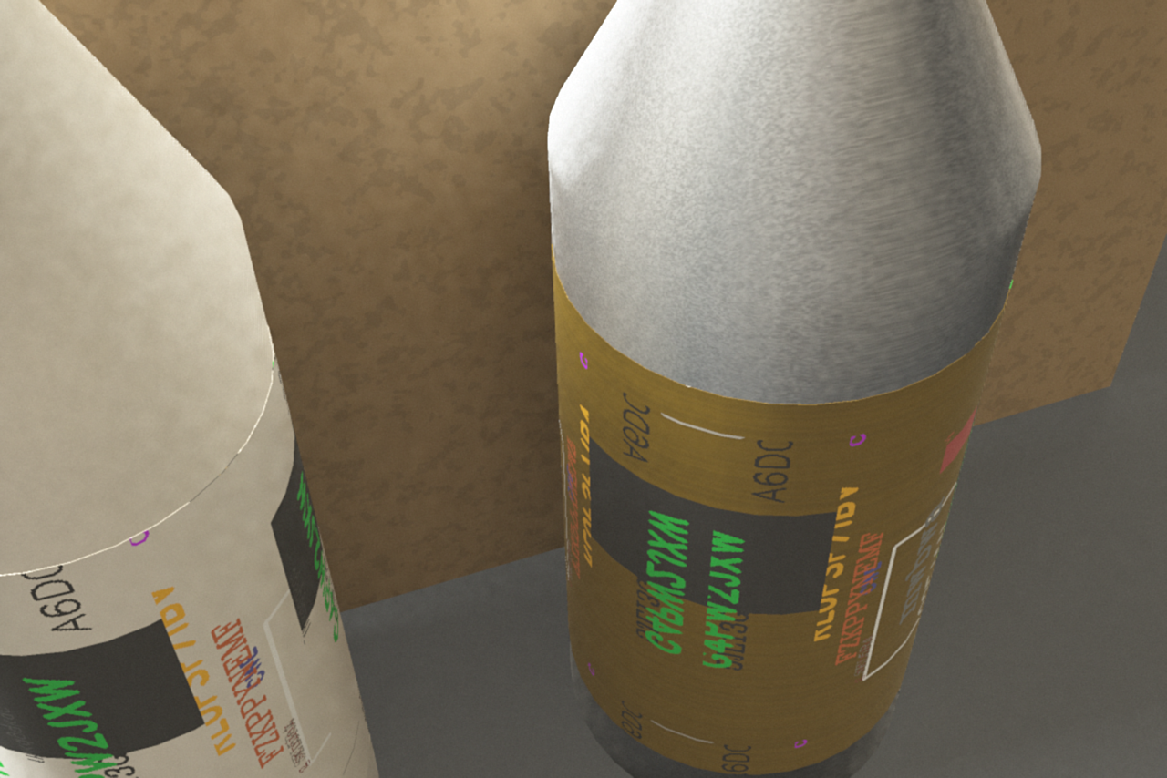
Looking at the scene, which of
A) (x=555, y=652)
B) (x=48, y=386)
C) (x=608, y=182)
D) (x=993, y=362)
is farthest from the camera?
(x=993, y=362)

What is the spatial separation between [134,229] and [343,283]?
82 millimetres

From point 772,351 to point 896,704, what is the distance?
131 millimetres

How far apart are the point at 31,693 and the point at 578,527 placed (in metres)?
0.09

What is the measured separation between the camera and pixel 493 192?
23.5 centimetres

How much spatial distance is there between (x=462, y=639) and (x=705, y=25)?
0.17 meters

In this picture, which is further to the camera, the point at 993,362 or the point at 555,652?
the point at 993,362

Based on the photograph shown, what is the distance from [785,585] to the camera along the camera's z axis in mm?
214

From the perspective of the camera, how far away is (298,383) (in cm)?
25.0

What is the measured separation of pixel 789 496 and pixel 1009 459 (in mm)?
145

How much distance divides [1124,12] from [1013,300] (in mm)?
69

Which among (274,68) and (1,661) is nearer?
(1,661)

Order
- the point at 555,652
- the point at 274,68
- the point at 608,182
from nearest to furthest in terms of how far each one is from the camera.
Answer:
the point at 608,182
the point at 274,68
the point at 555,652

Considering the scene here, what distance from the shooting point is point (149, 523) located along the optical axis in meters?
0.17

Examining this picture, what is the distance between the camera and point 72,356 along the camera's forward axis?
153mm

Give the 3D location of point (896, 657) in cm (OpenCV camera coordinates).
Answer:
(5.5, 4.7, 24.9)

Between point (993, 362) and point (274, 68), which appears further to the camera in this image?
point (993, 362)

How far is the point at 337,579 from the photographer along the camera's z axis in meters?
0.29

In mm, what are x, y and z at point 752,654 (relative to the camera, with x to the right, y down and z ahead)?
(27, 43, 228)

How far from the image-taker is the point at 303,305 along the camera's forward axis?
238 mm

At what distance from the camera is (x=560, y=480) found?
11.60 inches

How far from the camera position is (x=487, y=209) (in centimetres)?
23.7

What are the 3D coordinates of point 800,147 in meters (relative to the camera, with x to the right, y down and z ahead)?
(0.025, -0.028, 0.165)
